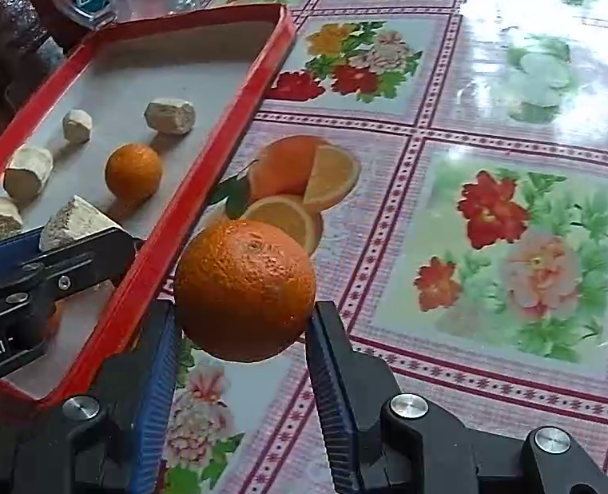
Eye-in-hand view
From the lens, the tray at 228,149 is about 27 centimetres away.
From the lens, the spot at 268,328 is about 11 centimetres away.
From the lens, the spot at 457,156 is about 24 centimetres away.
